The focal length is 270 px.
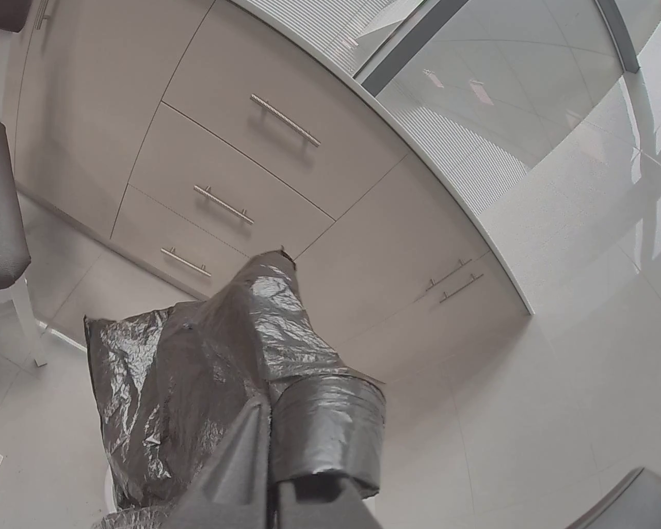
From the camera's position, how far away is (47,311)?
1.437ft

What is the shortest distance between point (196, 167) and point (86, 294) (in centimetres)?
50.5

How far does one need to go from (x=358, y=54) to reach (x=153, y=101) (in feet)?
2.447

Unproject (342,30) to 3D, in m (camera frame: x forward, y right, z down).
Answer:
(0.742, 0.085, -0.789)

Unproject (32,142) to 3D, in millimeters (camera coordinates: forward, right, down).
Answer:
(364, -727, -321)

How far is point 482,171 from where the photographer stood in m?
1.109

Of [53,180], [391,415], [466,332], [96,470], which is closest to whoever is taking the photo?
[96,470]

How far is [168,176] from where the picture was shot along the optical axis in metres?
0.497

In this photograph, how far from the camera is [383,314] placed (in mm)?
836

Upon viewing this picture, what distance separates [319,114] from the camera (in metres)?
0.453

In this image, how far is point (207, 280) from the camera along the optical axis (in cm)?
71.3

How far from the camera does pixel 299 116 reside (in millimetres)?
452

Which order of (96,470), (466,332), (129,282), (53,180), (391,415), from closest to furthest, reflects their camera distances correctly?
(96,470) < (53,180) < (129,282) < (466,332) < (391,415)

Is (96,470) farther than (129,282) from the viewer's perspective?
No

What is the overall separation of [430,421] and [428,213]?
0.807 m

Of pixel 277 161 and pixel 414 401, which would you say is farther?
pixel 414 401

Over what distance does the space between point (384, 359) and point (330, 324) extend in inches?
12.72

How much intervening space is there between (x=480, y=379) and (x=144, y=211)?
1209 millimetres

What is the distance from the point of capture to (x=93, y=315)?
545mm

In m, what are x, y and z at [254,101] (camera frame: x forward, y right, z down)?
(0.402, -0.119, -0.283)

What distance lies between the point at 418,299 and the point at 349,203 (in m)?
0.389

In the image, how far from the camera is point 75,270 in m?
0.551

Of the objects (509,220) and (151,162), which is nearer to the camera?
(151,162)
